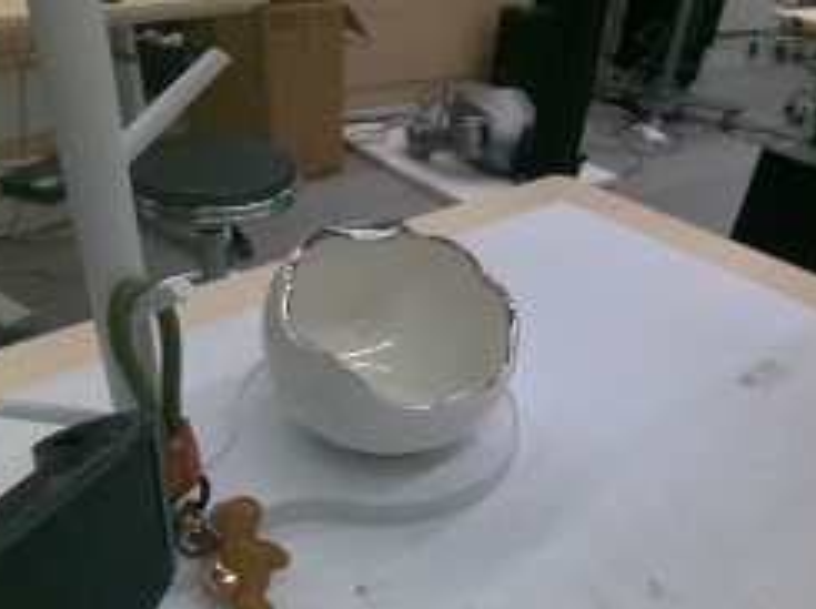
**Question:** Does the bowl surpass 28 cm in width?
1: No
2: Yes
**Answer:** 1: No

**Question:** How far into the scene is the bowl, counting from the camera?
1: 42.5 cm
2: 78.4 cm
3: 23.0 cm
**Answer:** 1: 42.5 cm

